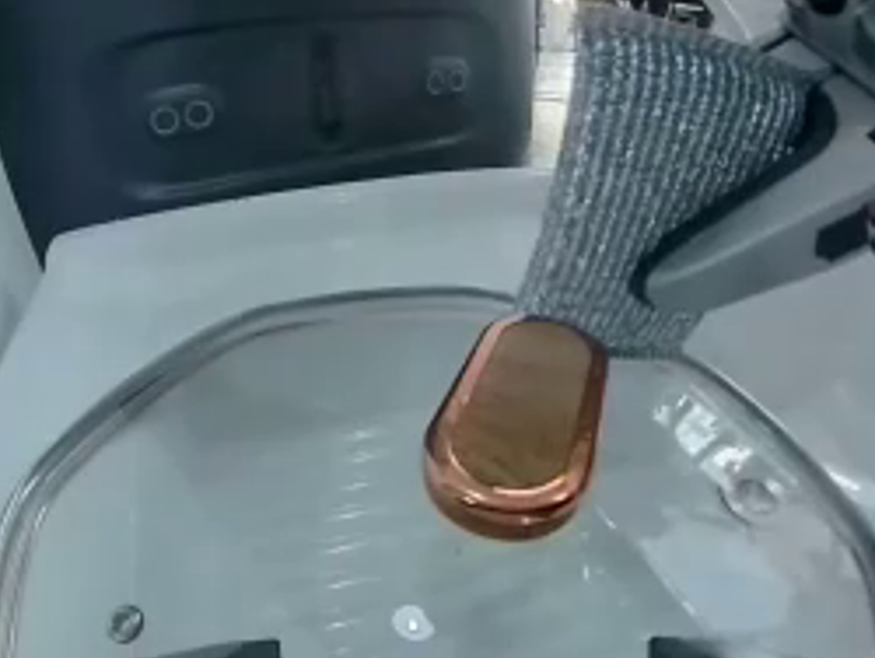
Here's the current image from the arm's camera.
Prompt: What's the depth of the cloth in this frame?
Response: Roughly 15.5 cm.

Prompt: Give your best guess for how wide the handle is.
Response: The handle: about 3.8 cm.

Prompt: Estimate depth: the handle.
Response: Around 11.9 cm.

